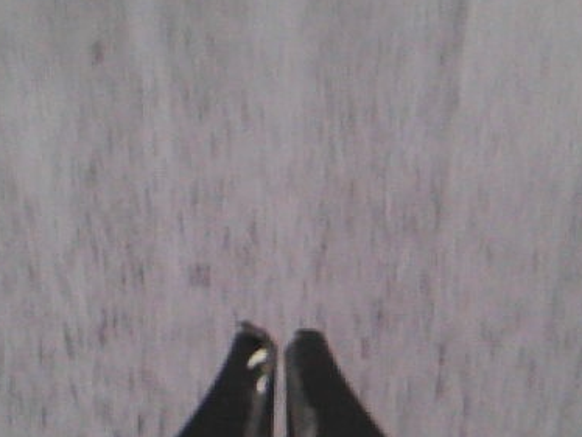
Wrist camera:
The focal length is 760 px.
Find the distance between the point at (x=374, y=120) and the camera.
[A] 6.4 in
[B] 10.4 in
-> B
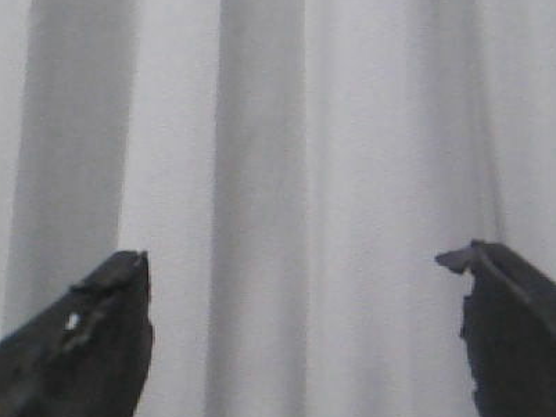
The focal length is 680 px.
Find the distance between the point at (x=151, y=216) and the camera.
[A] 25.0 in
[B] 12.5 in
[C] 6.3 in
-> A
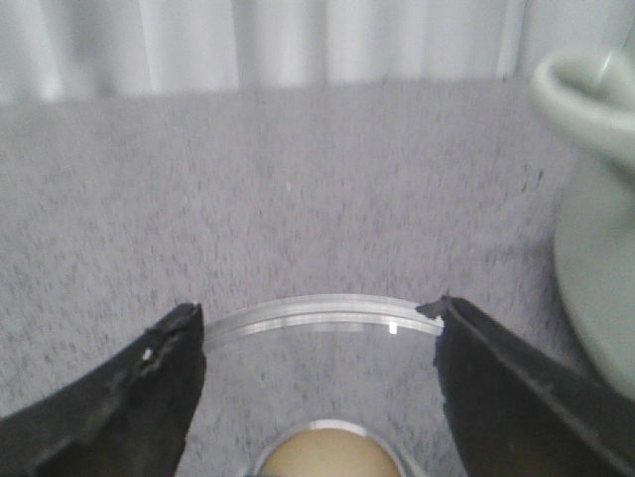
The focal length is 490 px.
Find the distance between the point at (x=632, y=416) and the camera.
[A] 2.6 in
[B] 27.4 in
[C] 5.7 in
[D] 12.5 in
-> A
